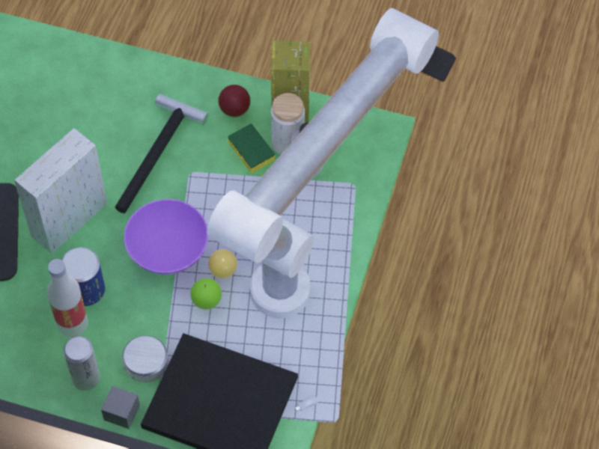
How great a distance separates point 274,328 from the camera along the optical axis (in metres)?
3.014

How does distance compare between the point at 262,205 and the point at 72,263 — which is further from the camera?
the point at 72,263

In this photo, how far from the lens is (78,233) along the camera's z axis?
3118 mm

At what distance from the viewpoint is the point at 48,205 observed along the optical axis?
2961 mm

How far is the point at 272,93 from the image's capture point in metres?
3.138

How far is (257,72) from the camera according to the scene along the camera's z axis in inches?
171.63

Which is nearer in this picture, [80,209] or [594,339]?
[80,209]

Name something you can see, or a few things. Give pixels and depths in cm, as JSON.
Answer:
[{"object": "bowl", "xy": [166, 236], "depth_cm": 310.8}, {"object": "jar", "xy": [285, 120], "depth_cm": 309.2}]

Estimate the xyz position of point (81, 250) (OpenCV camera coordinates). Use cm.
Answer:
(-41.0, 4.9, 297.5)

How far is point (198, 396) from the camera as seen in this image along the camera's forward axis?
2.920 metres

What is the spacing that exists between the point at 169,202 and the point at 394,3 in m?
1.594

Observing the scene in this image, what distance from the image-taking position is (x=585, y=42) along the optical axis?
441.3cm

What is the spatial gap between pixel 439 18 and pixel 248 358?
1.780 meters

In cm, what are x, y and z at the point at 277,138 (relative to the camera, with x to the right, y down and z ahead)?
(-4.4, -17.2, 316.0)

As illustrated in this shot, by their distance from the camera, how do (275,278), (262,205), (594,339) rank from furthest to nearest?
(594,339) > (275,278) > (262,205)

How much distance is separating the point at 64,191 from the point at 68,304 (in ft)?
0.745

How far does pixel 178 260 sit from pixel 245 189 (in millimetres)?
209

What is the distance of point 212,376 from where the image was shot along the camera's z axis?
9.647ft
